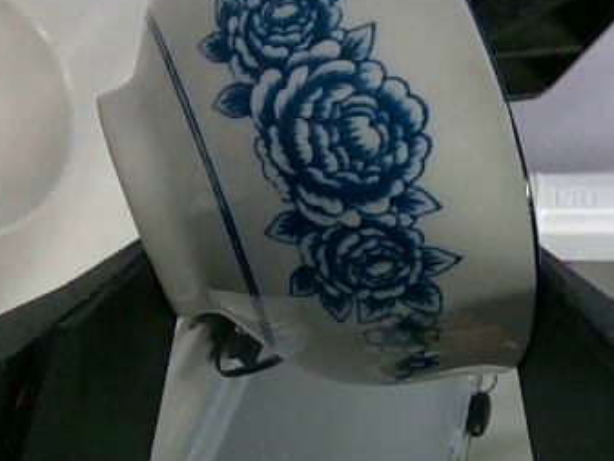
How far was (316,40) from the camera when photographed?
0.102 metres

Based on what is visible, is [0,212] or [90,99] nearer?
[0,212]

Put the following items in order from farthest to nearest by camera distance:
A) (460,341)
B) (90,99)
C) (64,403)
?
(90,99), (460,341), (64,403)

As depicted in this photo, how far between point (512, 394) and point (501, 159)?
1109mm

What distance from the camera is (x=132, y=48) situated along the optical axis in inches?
19.09

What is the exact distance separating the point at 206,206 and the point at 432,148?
3.7cm

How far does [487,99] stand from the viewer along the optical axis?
0.099 meters

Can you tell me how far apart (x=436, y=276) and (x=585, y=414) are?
0.093 ft

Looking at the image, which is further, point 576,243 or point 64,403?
point 576,243

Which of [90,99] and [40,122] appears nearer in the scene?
[40,122]

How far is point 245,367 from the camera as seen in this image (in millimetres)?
548

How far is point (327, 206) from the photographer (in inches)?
4.17

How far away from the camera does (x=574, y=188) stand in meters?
0.465

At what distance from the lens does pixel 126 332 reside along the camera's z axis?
0.385 feet

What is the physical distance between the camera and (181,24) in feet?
0.369

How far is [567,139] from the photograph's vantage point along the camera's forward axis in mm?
787

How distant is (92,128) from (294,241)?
1.216ft

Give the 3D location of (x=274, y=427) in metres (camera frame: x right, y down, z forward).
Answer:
(-0.025, 0.156, 0.591)

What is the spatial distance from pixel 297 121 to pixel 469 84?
2.5cm

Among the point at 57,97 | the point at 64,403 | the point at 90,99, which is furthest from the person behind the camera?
the point at 90,99

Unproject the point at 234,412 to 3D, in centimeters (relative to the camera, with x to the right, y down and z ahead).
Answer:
(-5.2, 13.3, 54.8)

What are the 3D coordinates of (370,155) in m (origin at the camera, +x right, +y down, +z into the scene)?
(0.009, -0.011, 0.101)
